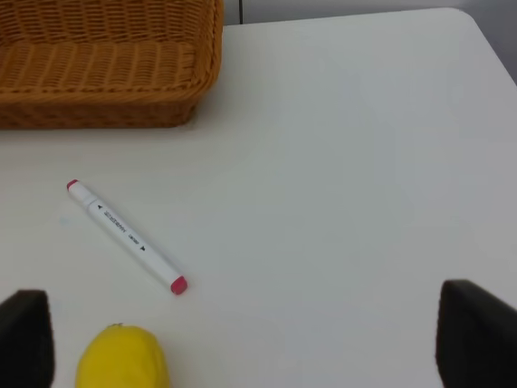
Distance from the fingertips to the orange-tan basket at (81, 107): 0.413 meters.
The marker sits 0.327 meters from the gripper's fingertips.
